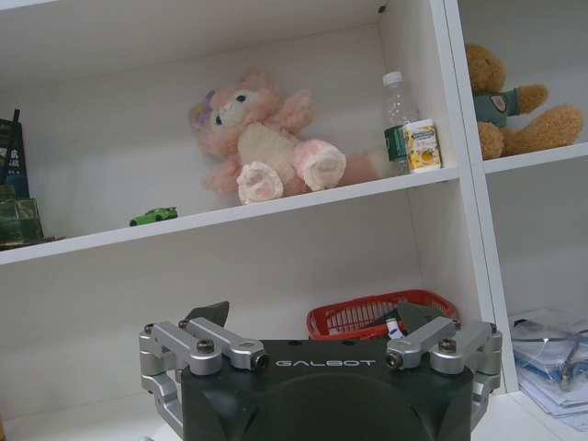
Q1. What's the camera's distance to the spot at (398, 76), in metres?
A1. Around 0.61 m.

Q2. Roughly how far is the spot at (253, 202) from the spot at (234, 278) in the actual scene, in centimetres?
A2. Around 25 cm.

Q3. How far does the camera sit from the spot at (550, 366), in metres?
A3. Around 0.52 m.

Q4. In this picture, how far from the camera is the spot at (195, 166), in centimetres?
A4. Around 74 cm.

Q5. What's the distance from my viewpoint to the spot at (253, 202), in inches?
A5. Around 22 in.

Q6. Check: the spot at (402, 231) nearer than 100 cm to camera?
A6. Yes.

